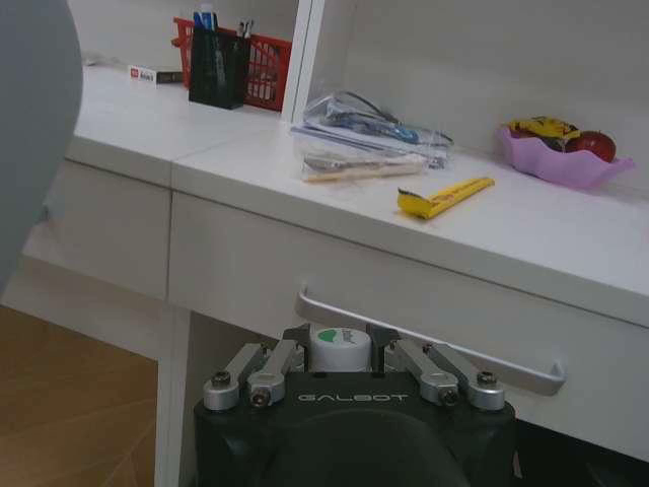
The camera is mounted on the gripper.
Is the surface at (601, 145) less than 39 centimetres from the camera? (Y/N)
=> N
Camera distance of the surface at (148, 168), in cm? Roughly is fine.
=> about 33 centimetres
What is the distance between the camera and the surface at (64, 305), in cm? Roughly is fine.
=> about 116 centimetres
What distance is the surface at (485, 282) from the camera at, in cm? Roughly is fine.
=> about 30 centimetres
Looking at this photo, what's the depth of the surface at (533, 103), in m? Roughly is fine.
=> about 0.71 metres
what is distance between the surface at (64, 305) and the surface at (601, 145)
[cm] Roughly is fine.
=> about 135 centimetres
